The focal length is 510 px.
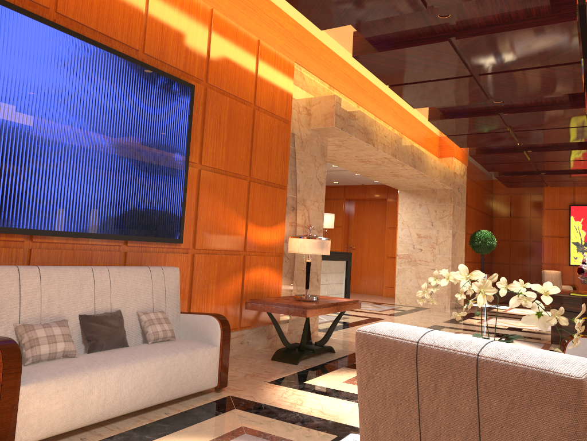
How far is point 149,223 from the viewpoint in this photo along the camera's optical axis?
420cm

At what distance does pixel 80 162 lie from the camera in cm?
365

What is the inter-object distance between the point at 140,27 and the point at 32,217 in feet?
5.98

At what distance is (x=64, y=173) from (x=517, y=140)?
800 cm

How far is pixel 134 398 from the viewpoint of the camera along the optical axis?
125 inches

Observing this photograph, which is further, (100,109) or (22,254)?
(100,109)

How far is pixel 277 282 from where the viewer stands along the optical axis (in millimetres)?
5962

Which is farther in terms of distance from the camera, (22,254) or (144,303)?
(144,303)

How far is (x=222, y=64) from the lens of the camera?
5.10 meters

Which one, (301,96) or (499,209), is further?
(499,209)

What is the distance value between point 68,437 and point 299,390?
5.99 feet

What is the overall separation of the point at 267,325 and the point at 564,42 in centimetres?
426

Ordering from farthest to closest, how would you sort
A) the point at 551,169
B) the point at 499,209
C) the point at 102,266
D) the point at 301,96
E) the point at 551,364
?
the point at 499,209, the point at 551,169, the point at 301,96, the point at 102,266, the point at 551,364

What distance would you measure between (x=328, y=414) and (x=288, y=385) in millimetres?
765

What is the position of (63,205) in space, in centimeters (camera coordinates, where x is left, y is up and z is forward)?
(160, -4, 354)

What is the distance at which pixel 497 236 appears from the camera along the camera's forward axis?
1762 centimetres

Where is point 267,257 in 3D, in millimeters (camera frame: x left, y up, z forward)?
(291, -653, 5788)

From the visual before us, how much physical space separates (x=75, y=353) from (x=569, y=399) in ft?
9.57

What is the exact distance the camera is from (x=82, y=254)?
3724 mm

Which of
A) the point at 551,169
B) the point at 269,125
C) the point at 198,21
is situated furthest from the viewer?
the point at 551,169

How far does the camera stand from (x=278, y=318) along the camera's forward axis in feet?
19.6

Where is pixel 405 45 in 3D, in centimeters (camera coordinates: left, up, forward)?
(-117, 161, 529)

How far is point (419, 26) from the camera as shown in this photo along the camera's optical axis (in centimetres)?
498
